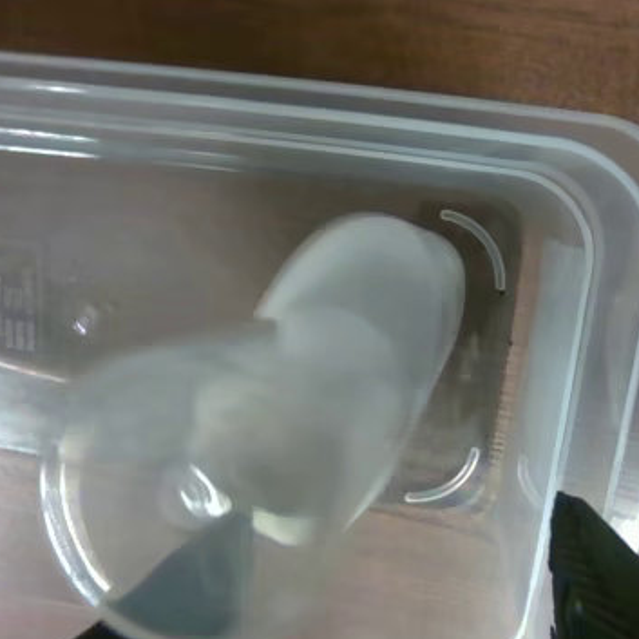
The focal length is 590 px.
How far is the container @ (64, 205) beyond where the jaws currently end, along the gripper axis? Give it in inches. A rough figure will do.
About 5in

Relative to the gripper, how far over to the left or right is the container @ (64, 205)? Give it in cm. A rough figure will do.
11cm left

